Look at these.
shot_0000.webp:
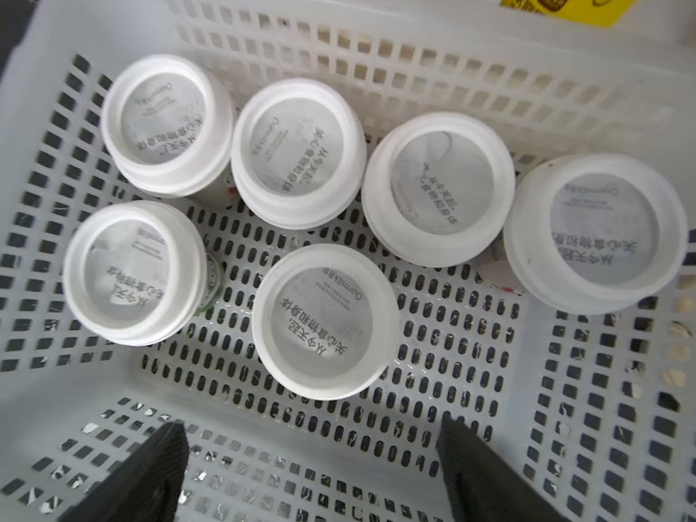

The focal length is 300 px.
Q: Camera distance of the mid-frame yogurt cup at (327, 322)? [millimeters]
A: 150
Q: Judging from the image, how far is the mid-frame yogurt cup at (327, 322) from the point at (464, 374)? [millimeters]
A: 122
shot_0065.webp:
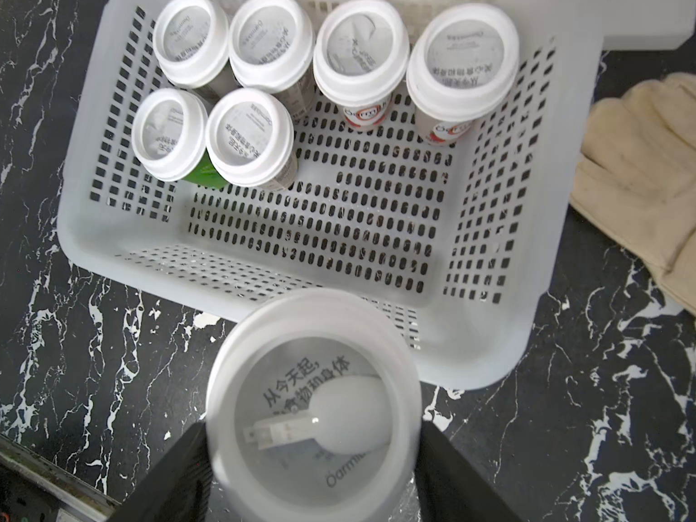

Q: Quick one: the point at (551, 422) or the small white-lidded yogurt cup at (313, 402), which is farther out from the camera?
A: point at (551, 422)
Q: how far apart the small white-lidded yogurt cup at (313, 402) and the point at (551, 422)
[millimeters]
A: 271
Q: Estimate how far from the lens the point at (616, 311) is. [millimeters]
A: 273
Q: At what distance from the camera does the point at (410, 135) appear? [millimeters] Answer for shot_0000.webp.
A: 156
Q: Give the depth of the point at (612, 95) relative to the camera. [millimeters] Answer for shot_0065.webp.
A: 287
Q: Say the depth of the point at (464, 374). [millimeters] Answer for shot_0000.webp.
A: 220
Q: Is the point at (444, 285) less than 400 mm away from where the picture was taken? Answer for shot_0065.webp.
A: Yep
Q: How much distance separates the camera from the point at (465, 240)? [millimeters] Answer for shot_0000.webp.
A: 151
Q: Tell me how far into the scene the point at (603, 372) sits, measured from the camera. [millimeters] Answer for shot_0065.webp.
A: 270
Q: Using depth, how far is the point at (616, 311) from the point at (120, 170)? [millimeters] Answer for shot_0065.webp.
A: 440
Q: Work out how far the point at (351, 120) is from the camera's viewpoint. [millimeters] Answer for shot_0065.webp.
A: 276
